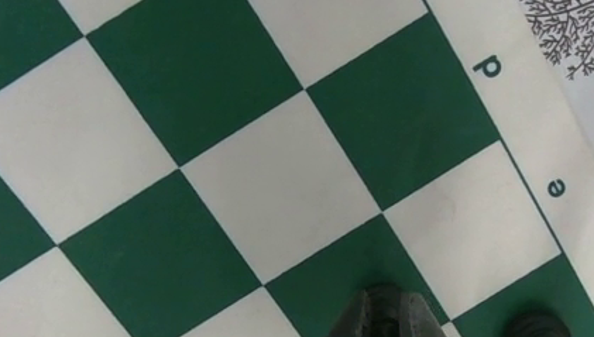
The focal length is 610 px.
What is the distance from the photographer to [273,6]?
6.02 inches

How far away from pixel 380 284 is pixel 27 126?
3.75 inches

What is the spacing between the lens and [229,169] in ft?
0.52

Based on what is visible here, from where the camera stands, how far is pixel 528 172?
6.18 inches

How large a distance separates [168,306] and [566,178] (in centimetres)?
11.2

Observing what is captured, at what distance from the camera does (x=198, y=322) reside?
165 mm

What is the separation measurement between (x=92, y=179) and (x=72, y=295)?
0.03m

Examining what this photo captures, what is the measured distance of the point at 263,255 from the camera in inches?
6.37

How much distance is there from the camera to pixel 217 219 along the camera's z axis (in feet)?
0.53

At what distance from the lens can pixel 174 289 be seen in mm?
164

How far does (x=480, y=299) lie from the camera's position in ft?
0.53

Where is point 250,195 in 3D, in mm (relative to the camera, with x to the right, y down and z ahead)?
(-11, 7, 160)

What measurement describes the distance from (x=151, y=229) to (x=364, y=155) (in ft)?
0.19

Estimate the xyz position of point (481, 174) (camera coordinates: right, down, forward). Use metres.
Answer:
(0.049, 0.001, 0.157)

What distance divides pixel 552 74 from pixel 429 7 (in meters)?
0.04

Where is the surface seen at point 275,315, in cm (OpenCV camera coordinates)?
(-0.5, 4.0, 16.4)

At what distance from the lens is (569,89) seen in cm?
15.5

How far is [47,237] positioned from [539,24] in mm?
136
